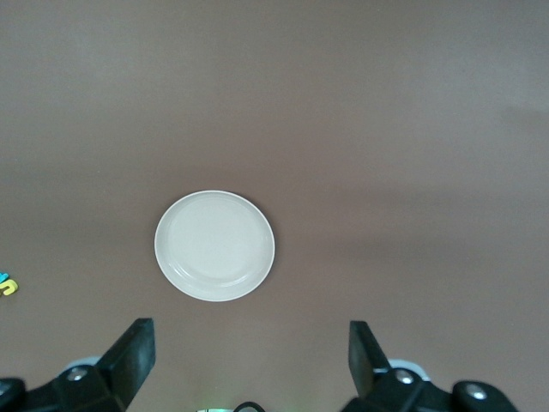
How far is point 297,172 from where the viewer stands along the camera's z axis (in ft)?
1.775

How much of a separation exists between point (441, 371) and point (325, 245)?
0.362 m

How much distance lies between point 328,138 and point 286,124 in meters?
0.070

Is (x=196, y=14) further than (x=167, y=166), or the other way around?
(x=167, y=166)

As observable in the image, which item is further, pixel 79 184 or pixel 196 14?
pixel 79 184

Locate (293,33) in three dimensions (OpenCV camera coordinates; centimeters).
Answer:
(2.5, -25.5, 48.3)

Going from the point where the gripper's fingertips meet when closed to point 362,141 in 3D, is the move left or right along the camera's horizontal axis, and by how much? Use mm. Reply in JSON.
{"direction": "right", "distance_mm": 147}

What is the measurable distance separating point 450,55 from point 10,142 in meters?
0.696

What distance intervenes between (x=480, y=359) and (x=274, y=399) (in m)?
0.417

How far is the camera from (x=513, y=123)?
52.1 centimetres

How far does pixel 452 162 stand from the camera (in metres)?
0.538

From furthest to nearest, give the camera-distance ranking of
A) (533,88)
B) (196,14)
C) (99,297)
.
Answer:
(99,297) > (533,88) > (196,14)

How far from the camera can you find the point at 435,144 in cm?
53.0

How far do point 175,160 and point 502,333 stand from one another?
680 mm

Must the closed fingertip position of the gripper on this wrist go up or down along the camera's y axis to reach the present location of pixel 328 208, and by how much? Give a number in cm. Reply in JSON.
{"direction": "up", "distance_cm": 5.8}

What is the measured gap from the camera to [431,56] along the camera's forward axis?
0.492 metres

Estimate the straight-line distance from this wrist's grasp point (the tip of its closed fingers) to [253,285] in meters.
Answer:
0.420

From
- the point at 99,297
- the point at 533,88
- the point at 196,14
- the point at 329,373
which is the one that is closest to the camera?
the point at 196,14

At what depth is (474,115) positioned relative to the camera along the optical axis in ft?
1.697

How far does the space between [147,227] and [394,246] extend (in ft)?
1.404

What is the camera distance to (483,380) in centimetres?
65.8

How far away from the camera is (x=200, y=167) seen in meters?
0.538

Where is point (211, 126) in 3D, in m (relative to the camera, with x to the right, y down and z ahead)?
(-0.102, -0.126, 0.519)

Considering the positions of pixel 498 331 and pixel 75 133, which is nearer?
pixel 75 133

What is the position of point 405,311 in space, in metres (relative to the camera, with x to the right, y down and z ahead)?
(0.239, 0.193, 0.614)

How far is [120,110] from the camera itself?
0.511 metres

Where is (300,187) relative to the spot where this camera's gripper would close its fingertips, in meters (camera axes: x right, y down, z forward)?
(0.050, -0.092, 0.384)
